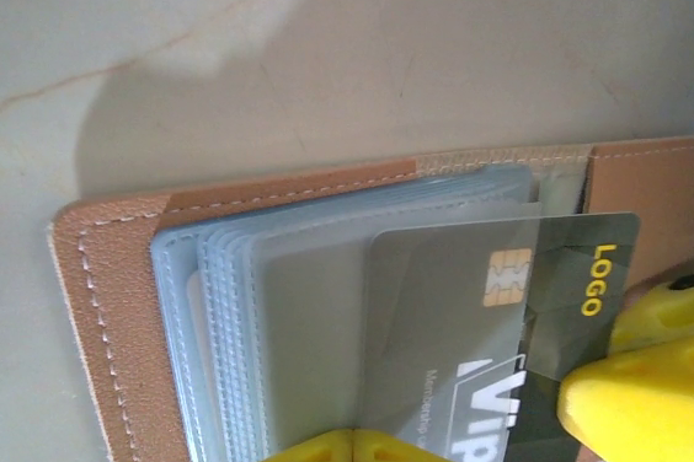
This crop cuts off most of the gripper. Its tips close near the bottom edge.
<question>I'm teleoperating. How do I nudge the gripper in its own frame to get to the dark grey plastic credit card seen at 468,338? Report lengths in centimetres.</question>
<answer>2.2 right / 2.1 up / 0.9 forward</answer>
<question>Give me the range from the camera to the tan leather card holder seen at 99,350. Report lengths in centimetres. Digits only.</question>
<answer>7.1</answer>
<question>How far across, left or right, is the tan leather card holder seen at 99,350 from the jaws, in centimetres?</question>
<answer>3.8 left</answer>
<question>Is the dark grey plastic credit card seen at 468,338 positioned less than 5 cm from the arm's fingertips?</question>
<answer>yes</answer>
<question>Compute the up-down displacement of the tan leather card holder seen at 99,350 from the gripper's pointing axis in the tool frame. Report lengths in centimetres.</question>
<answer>3.1 up</answer>
